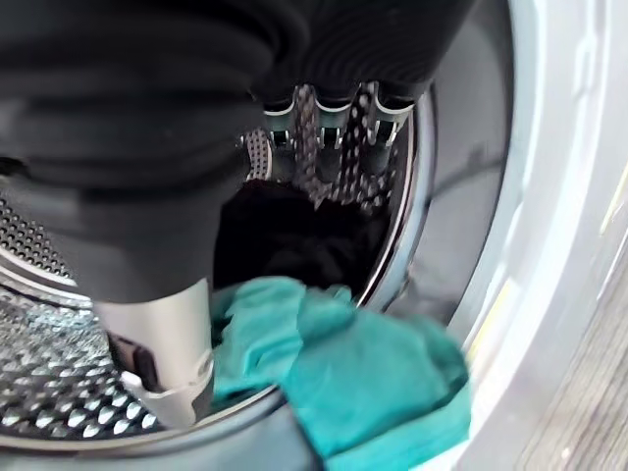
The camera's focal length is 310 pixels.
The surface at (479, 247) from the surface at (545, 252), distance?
It's about 33 mm.
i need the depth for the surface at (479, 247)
Close to 194 mm.
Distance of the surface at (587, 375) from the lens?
I'd say 184 mm.
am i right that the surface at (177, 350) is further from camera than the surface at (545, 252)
nope
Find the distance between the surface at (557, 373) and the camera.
The depth is 184 mm.
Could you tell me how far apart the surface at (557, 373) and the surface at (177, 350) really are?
Straight line: 221 mm.
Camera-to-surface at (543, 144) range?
Roughly 164 mm.
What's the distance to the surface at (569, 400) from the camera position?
Depth: 184 mm.
